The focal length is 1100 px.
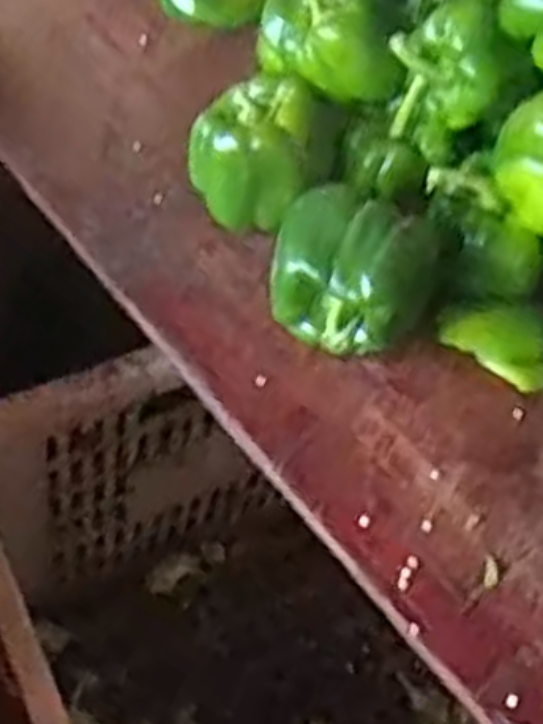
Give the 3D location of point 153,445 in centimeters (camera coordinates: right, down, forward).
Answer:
(-8.0, 5.7, 74.1)

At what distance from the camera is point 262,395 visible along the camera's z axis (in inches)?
22.93

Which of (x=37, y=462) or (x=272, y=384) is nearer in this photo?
(x=272, y=384)

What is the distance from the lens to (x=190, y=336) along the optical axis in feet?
1.97

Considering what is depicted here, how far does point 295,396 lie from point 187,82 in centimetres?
24.9

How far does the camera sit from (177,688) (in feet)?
2.72

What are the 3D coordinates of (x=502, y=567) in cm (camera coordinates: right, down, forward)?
(10.9, 9.8, 53.7)

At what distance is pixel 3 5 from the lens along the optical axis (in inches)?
28.92

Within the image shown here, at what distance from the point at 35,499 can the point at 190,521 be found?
0.611 feet

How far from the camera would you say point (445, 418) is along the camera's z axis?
585 mm

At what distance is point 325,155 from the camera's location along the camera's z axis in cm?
62.8

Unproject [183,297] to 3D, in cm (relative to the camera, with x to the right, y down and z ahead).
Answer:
(-5.0, -3.6, 61.9)

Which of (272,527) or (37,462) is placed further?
(272,527)

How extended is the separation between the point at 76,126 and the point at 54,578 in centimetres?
33.2

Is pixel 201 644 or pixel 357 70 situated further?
pixel 201 644

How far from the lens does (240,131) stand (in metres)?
0.60

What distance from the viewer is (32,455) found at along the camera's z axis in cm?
66.3

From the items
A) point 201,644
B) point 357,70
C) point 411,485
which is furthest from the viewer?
point 201,644

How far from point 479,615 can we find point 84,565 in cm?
37.5

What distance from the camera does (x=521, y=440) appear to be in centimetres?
58.1

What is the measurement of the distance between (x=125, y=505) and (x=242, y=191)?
0.28 meters

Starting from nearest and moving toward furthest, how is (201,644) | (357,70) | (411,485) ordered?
1. (411,485)
2. (357,70)
3. (201,644)

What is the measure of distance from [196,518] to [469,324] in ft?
1.12
